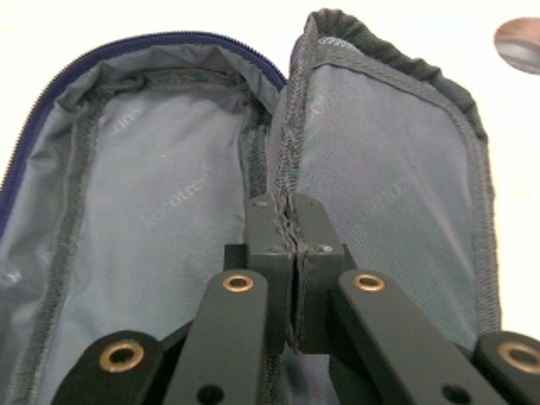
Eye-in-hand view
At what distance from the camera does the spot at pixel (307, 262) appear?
8.2 cm

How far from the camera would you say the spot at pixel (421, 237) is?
16.8 cm

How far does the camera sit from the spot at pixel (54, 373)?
15.6 cm

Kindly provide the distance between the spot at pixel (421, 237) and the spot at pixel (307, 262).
10.4 cm

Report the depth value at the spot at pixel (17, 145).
18.2 cm

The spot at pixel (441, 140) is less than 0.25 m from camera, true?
Yep

